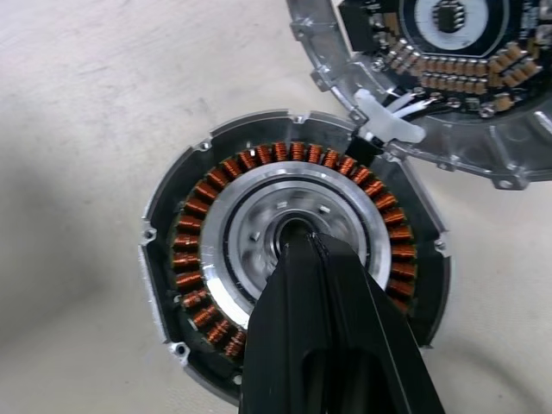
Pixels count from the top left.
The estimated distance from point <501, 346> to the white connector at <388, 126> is 9 cm.
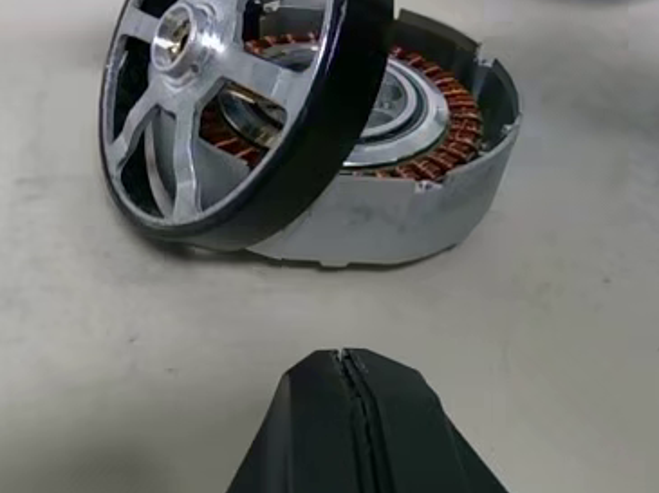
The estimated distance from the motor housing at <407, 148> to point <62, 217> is 8 cm.
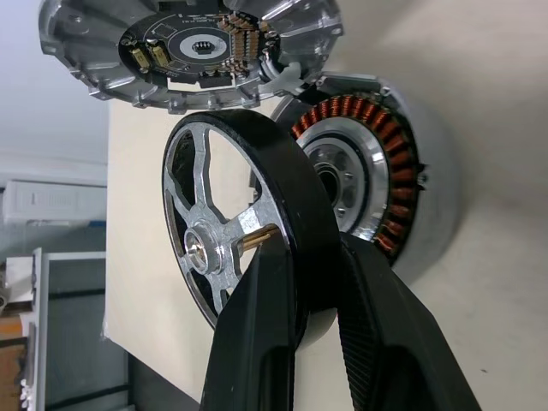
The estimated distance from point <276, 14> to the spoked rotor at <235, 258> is 8 cm.
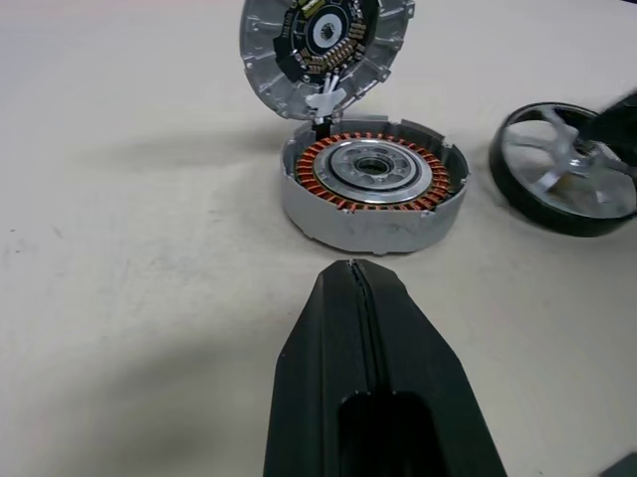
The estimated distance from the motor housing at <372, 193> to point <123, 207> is 13 cm.
